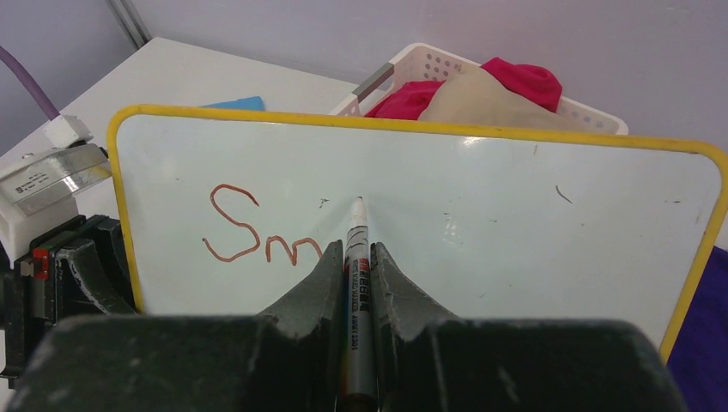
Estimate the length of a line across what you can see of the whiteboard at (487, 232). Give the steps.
Real span ≈ 35.3 cm
Edges: (119, 204), (709, 249)
Span in the image = √((709 − 119)² + (249 − 204)²) = 592 px
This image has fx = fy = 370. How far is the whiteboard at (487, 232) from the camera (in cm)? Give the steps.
Depth = focal length × real span ÷ span in the image = 370 × 35.3 ÷ 592 = 22.1 cm
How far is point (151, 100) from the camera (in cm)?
60.7
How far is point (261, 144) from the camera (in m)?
0.219
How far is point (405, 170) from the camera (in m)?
0.212
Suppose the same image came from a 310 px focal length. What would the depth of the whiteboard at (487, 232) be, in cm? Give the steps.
Depth = focal length × real span ÷ span in the image = 310 × 35.3 ÷ 592 = 18.5 cm
